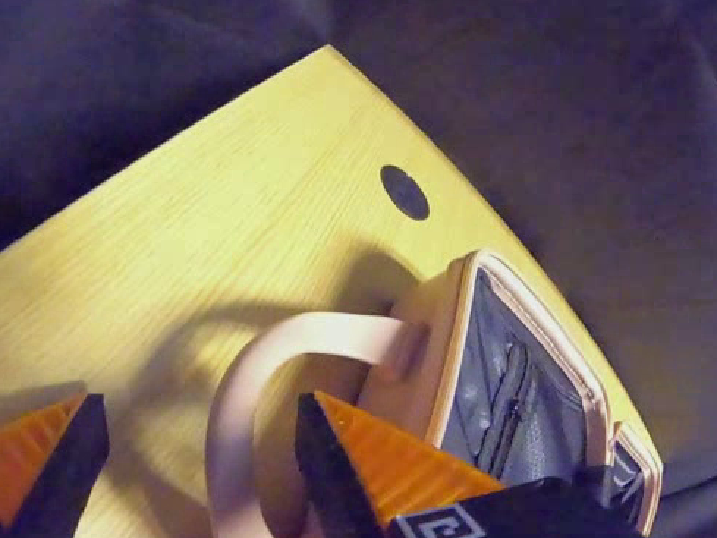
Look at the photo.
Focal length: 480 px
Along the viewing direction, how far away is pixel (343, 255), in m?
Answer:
0.30 m.
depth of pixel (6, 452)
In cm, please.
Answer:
9 cm.
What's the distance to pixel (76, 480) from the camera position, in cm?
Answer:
10 cm.
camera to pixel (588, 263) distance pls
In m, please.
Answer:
0.48 m.
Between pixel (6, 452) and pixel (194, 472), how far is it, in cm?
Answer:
9 cm.
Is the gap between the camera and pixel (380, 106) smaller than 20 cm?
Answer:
No.
